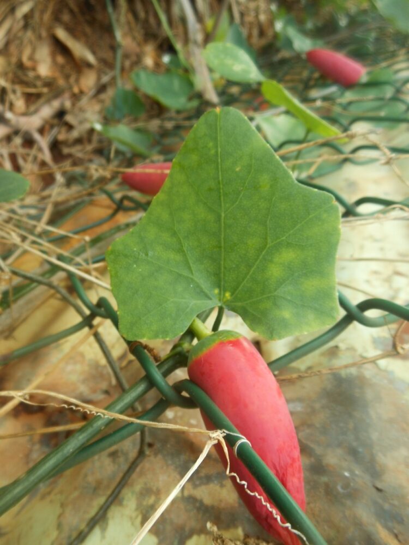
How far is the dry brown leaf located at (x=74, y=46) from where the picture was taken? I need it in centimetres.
About 51.6 centimetres.
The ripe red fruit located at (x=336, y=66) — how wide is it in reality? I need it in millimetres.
About 20 millimetres.
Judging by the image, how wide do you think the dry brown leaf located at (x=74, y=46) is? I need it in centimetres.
About 1.1 centimetres.
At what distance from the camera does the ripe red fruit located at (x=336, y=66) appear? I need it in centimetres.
About 49.1 centimetres.
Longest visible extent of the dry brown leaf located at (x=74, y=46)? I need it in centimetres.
About 4.3 centimetres.
